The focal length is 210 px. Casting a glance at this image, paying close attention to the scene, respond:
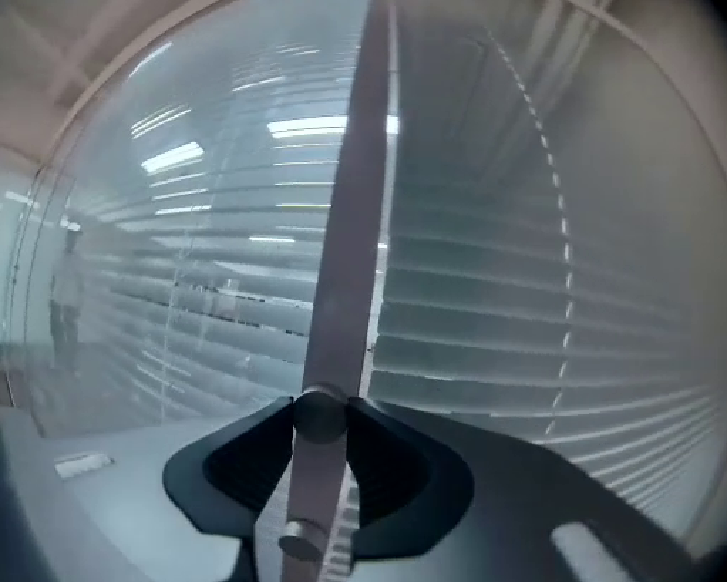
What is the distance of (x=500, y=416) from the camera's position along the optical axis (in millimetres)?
141

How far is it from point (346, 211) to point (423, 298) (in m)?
0.082

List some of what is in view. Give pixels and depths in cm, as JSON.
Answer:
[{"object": "bar", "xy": [349, 194], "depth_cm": 11.0}, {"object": "small round grey knob", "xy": [319, 416], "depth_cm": 9.1}]

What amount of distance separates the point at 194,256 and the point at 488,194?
0.278 metres

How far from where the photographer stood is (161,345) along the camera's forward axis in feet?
0.551

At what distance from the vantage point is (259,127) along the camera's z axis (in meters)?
0.190

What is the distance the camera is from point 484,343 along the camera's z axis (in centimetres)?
14.7

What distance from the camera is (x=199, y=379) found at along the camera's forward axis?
161 mm

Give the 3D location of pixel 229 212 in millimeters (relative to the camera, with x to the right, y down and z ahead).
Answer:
(-128, -78, 179)

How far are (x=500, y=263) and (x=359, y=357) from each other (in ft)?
0.421

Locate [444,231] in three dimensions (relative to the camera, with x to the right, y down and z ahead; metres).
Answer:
(0.062, -0.045, 0.159)

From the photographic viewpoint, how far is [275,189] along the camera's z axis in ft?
0.584

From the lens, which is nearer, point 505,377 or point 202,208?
point 505,377

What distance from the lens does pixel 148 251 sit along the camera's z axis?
0.598ft

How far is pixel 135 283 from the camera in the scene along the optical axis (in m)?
0.178

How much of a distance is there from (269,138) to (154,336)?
0.834 feet
